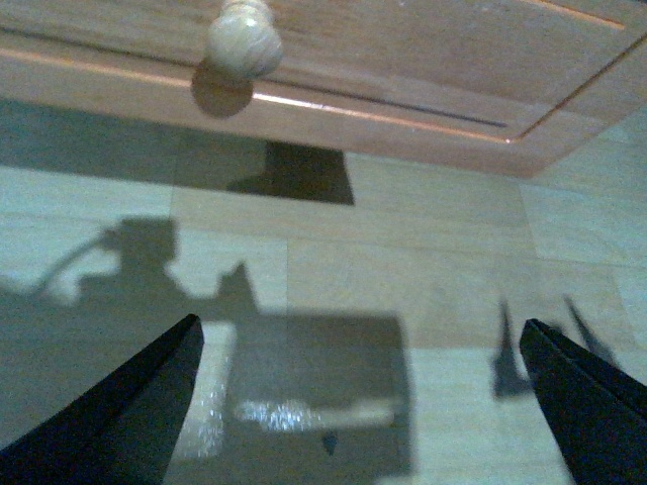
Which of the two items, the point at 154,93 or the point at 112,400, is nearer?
the point at 112,400

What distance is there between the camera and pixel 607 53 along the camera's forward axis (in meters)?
0.168

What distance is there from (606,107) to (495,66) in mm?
71

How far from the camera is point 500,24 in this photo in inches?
6.08

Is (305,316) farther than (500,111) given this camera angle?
Yes

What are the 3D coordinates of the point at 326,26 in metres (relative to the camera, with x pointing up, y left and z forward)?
(0.085, -0.001, 0.154)

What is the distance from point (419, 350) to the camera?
45.3 cm

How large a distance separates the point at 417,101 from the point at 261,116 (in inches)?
2.99

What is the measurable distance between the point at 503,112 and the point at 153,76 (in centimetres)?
16.7

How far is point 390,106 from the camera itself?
197 mm

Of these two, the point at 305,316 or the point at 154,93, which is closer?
the point at 154,93

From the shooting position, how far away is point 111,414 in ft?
0.222

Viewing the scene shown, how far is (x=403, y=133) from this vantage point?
21.3 centimetres

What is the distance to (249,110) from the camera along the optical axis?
0.637 feet

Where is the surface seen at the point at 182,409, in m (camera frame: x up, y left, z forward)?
(-0.037, 0.032, 0.092)

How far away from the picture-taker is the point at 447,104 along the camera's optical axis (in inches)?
7.72

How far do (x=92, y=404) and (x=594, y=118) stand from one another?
24.4 cm
